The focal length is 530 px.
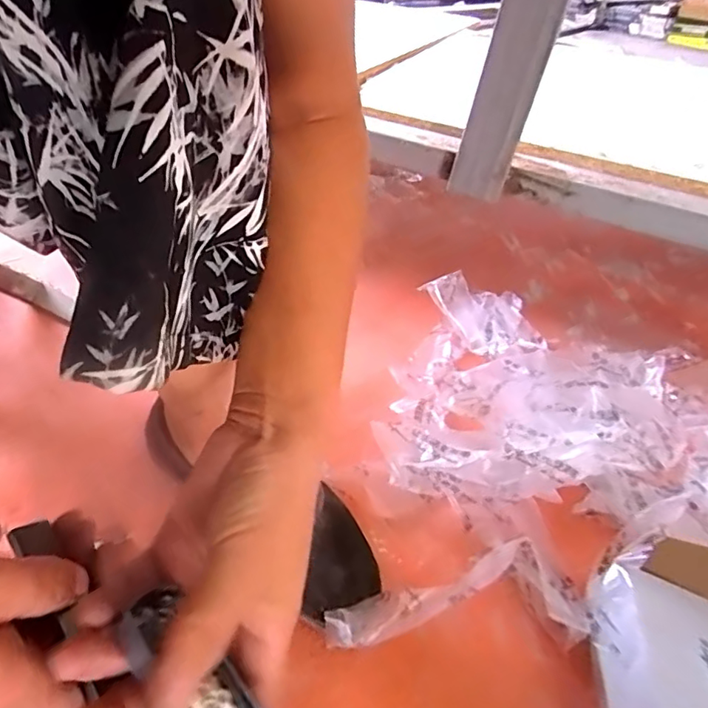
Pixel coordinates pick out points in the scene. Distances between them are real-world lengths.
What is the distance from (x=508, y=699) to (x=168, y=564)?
286 mm

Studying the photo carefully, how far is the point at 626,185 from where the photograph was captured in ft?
2.122

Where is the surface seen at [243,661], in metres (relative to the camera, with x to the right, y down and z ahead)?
(-0.049, 0.126, 0.235)

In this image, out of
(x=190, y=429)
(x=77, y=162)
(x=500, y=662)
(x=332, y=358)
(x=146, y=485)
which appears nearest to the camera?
(x=77, y=162)

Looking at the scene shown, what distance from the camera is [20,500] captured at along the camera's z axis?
0.445 meters

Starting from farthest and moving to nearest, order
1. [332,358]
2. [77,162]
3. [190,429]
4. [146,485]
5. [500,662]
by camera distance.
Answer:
[146,485] → [500,662] → [190,429] → [332,358] → [77,162]

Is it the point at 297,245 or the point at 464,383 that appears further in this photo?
the point at 464,383

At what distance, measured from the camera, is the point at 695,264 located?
1.032 metres

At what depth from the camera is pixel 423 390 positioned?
1.940ft

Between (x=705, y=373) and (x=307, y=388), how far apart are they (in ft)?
1.984

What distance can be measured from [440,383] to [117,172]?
0.467 meters

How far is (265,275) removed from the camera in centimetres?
29.8

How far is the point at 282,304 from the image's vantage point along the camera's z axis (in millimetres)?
290

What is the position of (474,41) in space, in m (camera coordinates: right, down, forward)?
(0.297, -0.787, 1.283)

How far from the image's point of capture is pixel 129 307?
18.3 centimetres

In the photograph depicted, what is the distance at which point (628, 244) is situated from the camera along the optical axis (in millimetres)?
1013

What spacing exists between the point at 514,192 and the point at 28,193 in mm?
572

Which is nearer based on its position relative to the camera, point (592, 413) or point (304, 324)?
point (304, 324)

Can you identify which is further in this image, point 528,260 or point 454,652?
point 528,260

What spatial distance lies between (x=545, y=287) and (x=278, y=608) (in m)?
0.745

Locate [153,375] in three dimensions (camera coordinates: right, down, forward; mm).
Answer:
(-82, 8, 205)

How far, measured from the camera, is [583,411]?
518mm

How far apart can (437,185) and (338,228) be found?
0.804 m
